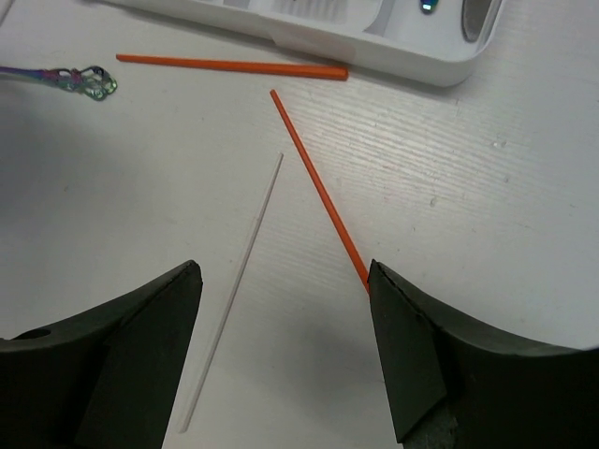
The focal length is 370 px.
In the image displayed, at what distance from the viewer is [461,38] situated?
234 millimetres

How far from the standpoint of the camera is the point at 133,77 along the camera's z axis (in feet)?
0.96

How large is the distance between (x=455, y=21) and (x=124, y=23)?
0.25 metres

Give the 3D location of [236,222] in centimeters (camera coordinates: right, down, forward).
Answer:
(-4.8, -0.6, 27.7)

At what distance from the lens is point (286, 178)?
267mm

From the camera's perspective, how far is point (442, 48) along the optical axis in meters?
0.24

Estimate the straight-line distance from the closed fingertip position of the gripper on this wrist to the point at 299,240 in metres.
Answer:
0.12

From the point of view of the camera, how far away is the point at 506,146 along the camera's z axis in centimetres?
23.3

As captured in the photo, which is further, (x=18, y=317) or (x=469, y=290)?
(x=18, y=317)

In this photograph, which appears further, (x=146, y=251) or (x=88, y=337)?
(x=146, y=251)

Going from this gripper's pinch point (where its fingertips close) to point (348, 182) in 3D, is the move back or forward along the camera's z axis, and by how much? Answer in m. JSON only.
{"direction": "forward", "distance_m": 0.107}

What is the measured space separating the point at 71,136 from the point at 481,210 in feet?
1.08

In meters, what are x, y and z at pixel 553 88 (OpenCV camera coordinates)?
(0.158, -0.088, 0.225)

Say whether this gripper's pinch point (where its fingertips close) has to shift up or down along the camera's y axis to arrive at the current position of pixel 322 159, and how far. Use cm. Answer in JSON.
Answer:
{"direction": "up", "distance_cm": 6.7}

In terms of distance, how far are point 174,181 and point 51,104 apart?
137 mm

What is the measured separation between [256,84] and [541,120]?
0.19 meters

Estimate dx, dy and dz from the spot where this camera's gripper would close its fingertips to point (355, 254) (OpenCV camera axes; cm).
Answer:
(4.5, 0.1, 10.6)

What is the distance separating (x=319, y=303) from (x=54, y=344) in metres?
0.21

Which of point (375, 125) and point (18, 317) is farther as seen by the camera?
point (18, 317)

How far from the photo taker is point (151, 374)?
3.94 inches

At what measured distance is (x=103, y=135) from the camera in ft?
0.99

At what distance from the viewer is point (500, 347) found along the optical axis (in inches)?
2.61

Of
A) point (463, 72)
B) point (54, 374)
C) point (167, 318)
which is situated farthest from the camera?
point (463, 72)

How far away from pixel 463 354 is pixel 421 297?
0.04m

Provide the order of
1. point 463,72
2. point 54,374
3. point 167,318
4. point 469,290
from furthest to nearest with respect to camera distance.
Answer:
point 469,290 → point 463,72 → point 167,318 → point 54,374

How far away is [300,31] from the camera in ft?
0.74

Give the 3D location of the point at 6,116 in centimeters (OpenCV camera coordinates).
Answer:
(-26.3, -10.2, 32.5)
